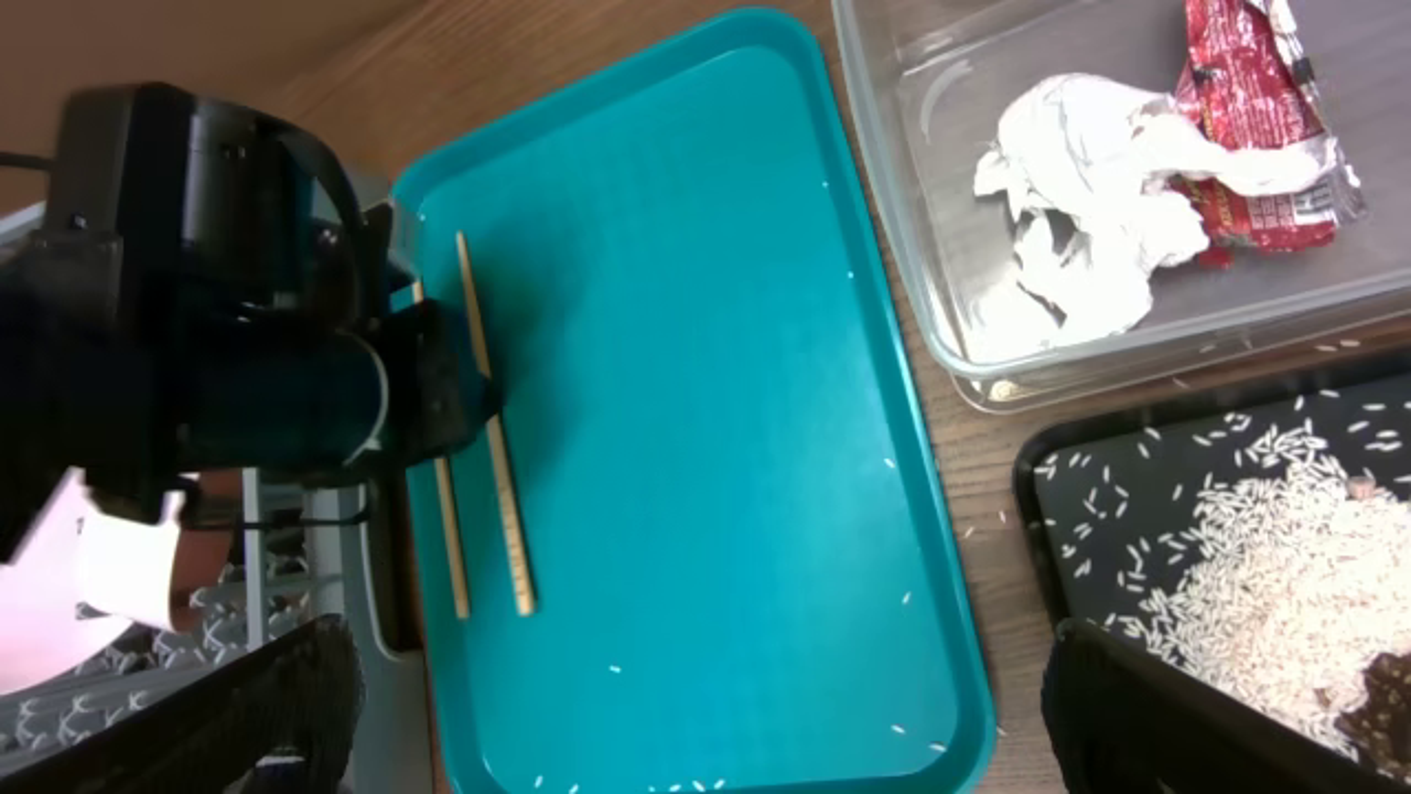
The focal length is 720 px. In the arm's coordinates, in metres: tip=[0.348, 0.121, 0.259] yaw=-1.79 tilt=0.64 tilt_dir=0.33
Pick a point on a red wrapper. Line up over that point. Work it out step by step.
Red wrapper: pixel (1257, 100)
Going straight down, the gripper lands at: (901, 522)
Offset right in the image ≈ 0.141 m
Offset up in the image ≈ 0.170 m
Image right, in the arm's axes = (cos(yaw), sin(yaw)) = (cos(-1.79), sin(-1.79)) = (-0.217, -0.976)
Image up, in the arm's axes = (-sin(yaw), cos(yaw)) = (0.976, -0.217)
Move = offset right * image right + offset up * image up = 0.141 * (-0.217, -0.976) + 0.170 * (0.976, -0.217) = (0.135, -0.175) m
New position = tip + move = (0.348, 0.121) + (0.135, -0.175) = (0.483, -0.054) m
Length of the move = sqrt(0.135^2 + (-0.175)^2) = 0.221 m
Already lined up (within 0.02 m)? 0.221 >= 0.02, so no
